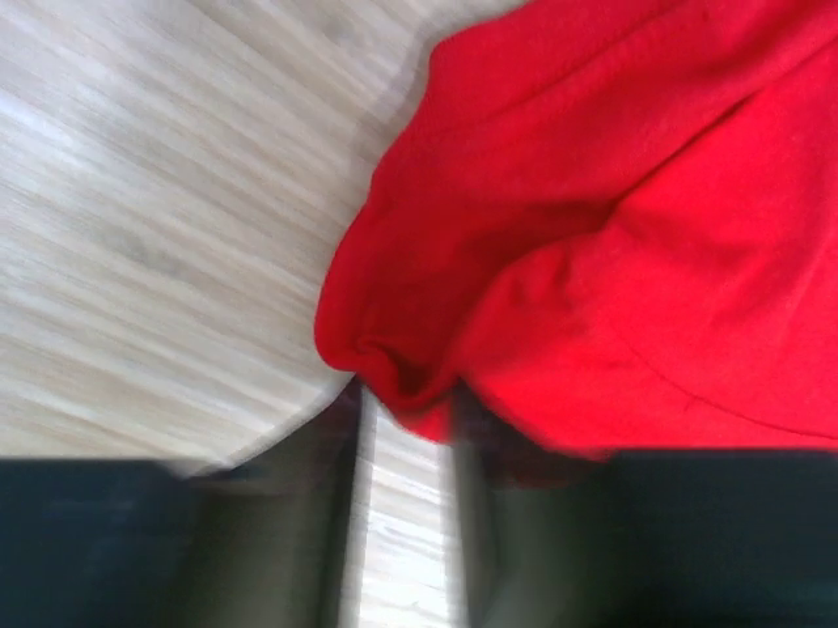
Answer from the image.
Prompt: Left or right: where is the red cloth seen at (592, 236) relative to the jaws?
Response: Right.

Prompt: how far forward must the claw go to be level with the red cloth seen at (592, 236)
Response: Roughly 2.4 centimeters.

